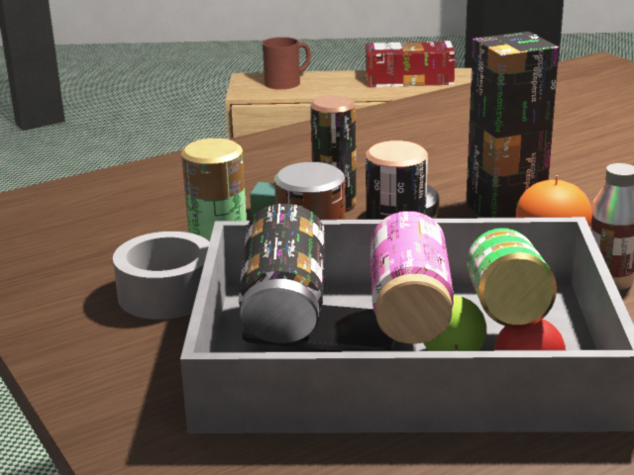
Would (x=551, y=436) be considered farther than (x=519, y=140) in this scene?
No

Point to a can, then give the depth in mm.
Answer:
(510, 278), 914 mm

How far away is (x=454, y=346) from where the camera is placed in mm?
972

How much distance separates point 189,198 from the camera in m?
1.18

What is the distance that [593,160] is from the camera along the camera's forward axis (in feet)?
4.69

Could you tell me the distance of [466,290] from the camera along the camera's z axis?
1122 mm

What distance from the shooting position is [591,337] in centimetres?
103.4

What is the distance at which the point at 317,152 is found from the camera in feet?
4.18

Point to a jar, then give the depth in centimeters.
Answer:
(282, 273), 97.3 centimeters

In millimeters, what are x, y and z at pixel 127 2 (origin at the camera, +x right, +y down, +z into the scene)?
(-733, -909, 4172)

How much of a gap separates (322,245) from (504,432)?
254 millimetres

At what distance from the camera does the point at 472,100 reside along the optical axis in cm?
125.3

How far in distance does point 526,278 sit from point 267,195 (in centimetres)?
43.7

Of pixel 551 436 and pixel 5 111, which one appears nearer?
pixel 551 436

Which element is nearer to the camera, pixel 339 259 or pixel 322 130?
pixel 339 259

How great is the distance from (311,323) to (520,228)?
0.845ft

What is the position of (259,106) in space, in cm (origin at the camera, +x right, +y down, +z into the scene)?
(-11.8, -26.8, 220.4)

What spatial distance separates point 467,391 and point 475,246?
16.9 centimetres

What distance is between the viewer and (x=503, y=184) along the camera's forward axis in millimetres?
1241
